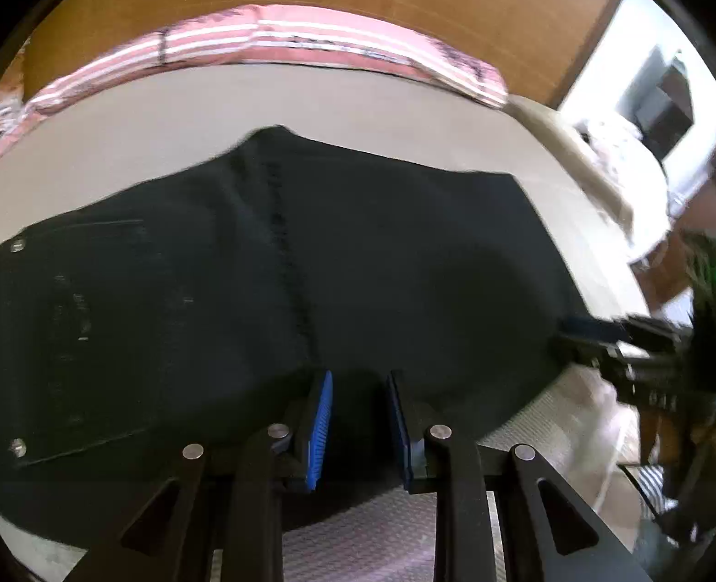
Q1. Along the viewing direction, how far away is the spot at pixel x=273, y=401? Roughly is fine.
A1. 0.11 meters

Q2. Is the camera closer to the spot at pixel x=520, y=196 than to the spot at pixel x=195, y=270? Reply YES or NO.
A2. NO

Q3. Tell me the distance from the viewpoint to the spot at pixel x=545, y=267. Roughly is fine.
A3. 0.22 meters

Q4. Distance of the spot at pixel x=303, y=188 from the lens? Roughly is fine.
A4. 0.18 meters

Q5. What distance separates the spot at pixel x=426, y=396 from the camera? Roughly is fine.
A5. 0.13 meters

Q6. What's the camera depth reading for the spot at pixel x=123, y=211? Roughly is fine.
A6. 0.13 meters

